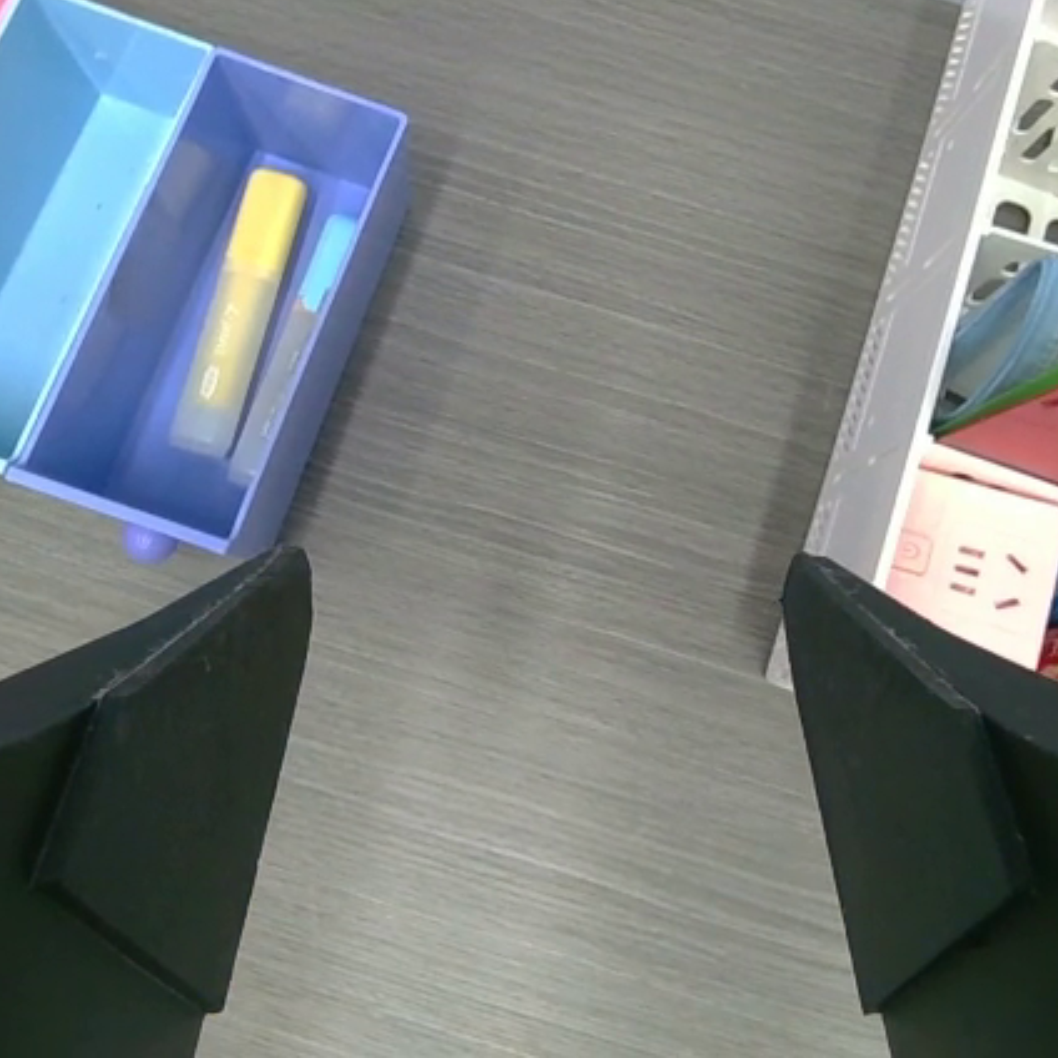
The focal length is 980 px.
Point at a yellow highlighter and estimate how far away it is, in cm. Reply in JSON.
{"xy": [270, 203], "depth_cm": 38.8}
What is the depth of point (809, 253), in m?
0.424
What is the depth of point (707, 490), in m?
0.400
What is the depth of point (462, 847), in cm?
36.7
